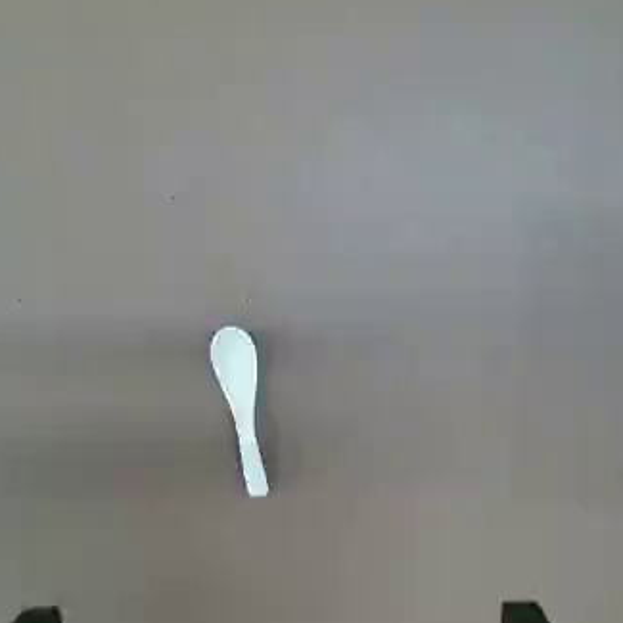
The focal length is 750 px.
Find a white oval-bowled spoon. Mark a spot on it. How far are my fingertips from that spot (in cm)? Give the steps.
Where the fingertips would meet: at (289, 608), depth ≈ 15.6 cm
White oval-bowled spoon: at (232, 353), depth ≈ 60.2 cm
Ahead = object depth - fingertip depth = 60.2 - 15.6 = 44.6 cm
Right of the fingertips ≈ -7.0 cm
Down from the fingertips ≈ -5.0 cm
Straight-line distance = √(ahead² + right² + down²) = √(44.6² + (-7.0)² + (-5.0)²) = 45.4 cm
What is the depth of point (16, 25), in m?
0.584
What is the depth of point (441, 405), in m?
0.619
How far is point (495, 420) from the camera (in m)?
0.620
